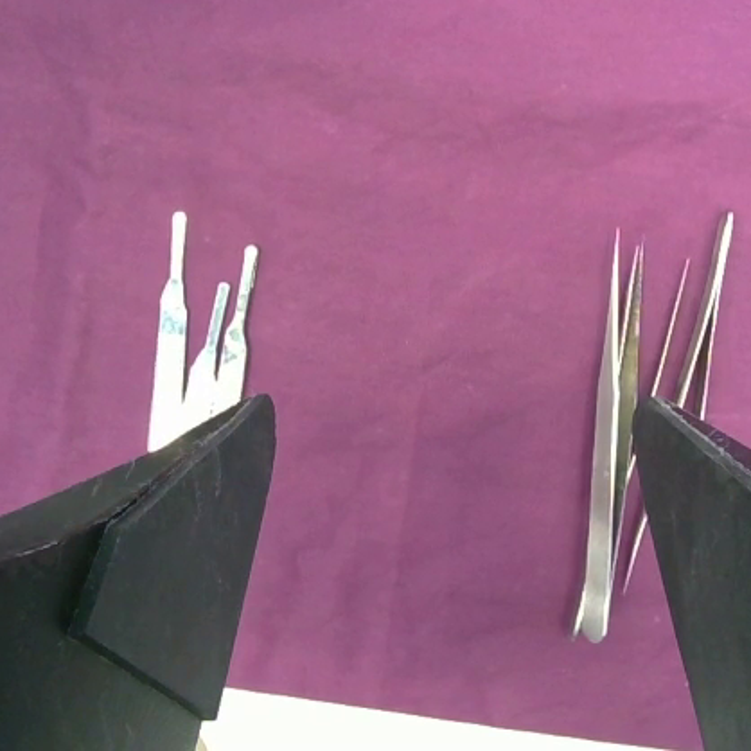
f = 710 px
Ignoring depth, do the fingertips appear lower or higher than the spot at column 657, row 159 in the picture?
Lower
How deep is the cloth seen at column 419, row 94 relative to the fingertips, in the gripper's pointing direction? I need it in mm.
132 mm
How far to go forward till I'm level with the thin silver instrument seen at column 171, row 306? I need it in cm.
8.0 cm
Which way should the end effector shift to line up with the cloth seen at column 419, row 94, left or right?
Left
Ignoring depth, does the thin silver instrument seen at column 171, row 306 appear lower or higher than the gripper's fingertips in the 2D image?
Higher
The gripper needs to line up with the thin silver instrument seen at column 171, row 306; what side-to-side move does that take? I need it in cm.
Left 9.8 cm
